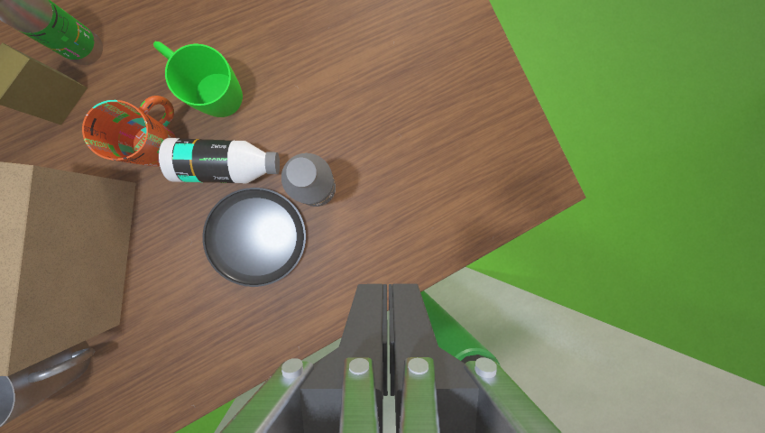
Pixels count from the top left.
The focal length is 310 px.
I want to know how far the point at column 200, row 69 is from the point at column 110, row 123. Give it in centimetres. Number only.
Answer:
13
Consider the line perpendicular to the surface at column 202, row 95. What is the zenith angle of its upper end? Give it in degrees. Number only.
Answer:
0
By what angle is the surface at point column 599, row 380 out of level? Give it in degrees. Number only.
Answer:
90
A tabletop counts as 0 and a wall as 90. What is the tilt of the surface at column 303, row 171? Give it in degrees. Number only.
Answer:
0
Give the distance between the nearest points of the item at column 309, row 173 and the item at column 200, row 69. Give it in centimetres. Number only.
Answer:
12
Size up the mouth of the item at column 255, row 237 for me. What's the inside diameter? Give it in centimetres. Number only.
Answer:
14
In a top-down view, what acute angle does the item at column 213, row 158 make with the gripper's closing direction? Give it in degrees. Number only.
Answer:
1
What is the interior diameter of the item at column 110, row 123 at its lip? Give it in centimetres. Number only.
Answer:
7
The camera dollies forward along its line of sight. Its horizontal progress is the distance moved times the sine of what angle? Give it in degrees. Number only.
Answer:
7
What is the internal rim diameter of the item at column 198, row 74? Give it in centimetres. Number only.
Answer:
7
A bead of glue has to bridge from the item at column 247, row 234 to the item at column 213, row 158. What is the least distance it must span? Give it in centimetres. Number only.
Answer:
1
